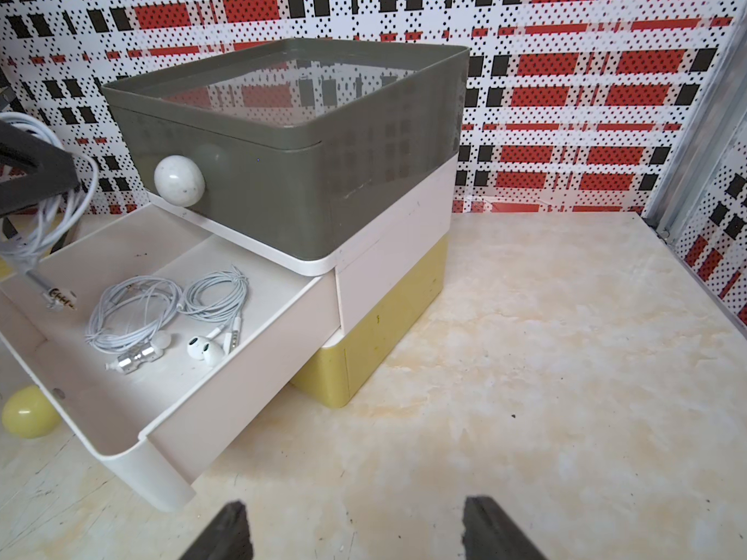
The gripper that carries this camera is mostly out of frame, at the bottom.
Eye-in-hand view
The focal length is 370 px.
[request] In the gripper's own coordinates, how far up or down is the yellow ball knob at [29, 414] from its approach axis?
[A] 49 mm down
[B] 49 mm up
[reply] A
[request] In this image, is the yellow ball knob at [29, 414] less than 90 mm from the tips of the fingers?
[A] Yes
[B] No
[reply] B
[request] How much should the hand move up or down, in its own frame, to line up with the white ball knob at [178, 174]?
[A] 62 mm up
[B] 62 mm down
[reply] A
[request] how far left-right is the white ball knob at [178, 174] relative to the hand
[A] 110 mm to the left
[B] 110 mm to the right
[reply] A
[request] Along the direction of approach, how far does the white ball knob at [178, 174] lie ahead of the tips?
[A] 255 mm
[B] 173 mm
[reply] B
